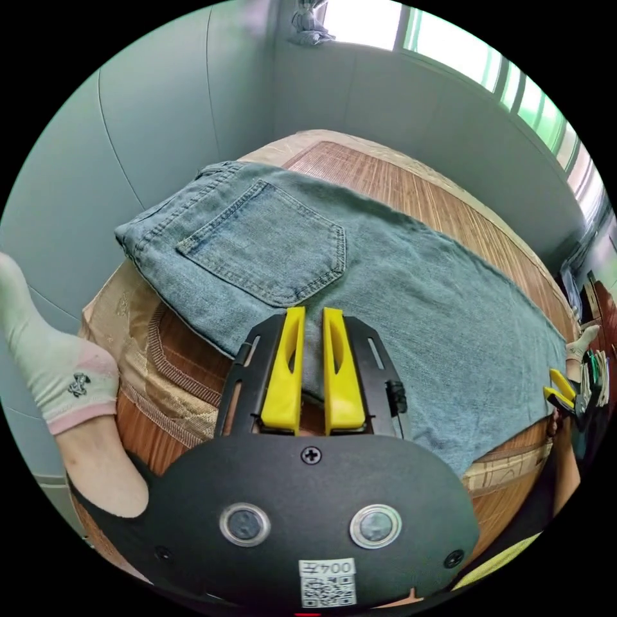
- Work out how far the spot at 299,206 is from the camera's viewpoint. (in mm) Leave out the unit.
= 218
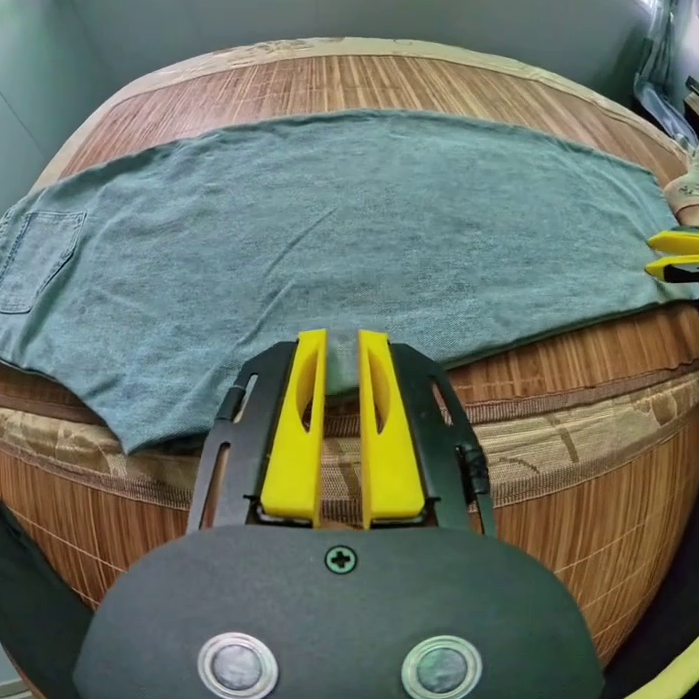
- Work out how far the spot at 553,207 is from the camera's viewpoint. (in mm) Leave out the unit.
= 234
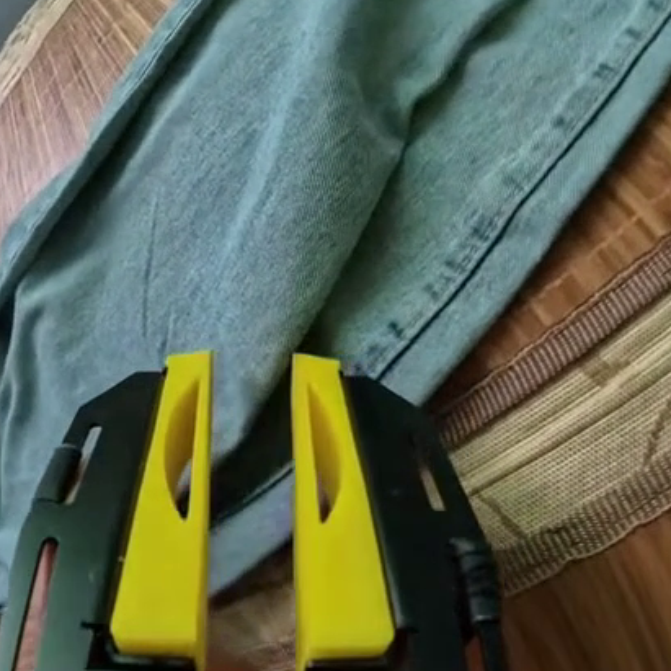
- Work out how far the spot at 38,79 is from the camera's viewpoint. (in mm) Leave out the unit.
= 434
